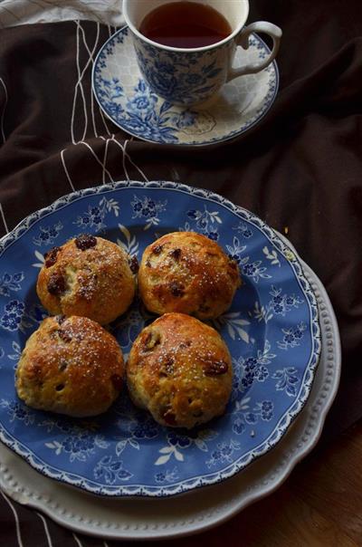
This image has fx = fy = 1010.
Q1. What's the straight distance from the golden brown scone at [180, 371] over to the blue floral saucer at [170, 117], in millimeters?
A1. Close to 238 mm.

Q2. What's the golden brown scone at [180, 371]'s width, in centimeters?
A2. Around 7.2 cm across.

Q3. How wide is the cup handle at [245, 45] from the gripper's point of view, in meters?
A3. I'd put it at 0.033 m.

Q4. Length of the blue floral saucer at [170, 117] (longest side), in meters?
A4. Approximately 0.139 m.

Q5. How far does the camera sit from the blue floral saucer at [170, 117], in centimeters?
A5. 79.1 cm or so.

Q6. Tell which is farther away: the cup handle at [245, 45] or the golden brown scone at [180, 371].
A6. The more distant is the cup handle.

